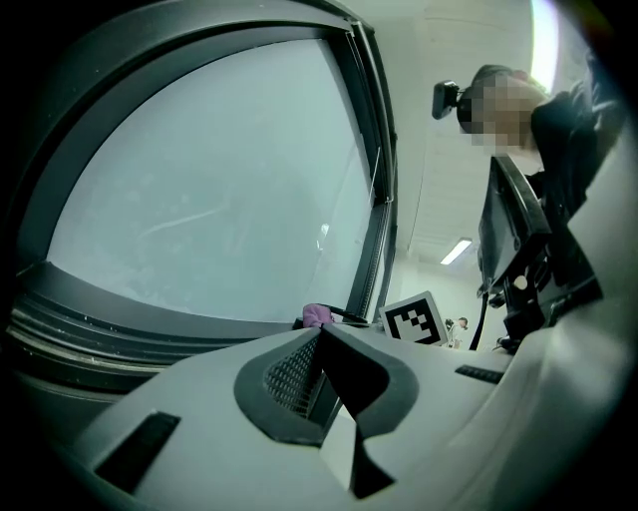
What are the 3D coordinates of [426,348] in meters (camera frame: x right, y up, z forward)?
(0.059, -0.052, 0.066)

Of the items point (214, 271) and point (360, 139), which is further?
point (360, 139)

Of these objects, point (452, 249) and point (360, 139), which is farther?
point (452, 249)

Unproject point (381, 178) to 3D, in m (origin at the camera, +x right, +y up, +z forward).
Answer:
(0.324, 0.416, 0.724)

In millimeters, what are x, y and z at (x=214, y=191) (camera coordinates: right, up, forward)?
(-121, 74, 144)

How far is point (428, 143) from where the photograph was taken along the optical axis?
128.6cm

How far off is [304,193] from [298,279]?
0.181 metres

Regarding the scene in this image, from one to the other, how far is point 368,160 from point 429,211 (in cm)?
233.1

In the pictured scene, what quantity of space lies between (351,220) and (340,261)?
0.557 feet

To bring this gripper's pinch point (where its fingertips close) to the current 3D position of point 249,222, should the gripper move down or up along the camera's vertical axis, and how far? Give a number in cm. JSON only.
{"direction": "up", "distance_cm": 10.0}

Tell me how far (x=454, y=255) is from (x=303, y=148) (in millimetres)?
4069

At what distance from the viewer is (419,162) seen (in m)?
1.463

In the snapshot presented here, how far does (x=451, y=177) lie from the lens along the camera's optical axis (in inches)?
62.11

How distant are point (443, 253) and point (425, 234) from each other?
88.5cm

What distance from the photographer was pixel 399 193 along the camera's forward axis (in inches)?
77.11

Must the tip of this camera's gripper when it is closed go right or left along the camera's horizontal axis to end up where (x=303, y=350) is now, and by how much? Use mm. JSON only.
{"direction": "left", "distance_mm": 18}

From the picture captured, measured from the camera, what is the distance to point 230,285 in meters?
0.181

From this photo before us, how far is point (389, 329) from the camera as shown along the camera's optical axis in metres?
0.162

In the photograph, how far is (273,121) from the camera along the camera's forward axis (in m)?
0.186

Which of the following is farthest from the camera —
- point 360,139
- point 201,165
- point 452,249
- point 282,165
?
point 452,249

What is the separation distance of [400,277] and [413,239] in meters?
0.965

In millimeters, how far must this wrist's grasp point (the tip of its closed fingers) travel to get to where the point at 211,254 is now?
153

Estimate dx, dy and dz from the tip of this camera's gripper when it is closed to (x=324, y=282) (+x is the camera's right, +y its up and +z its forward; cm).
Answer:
(0.2, -2.7, 32.3)

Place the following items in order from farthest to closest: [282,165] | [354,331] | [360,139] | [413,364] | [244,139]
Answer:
1. [360,139]
2. [282,165]
3. [244,139]
4. [354,331]
5. [413,364]

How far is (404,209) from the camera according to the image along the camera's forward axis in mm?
2261

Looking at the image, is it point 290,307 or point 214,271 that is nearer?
point 214,271

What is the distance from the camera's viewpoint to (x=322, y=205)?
0.358 meters
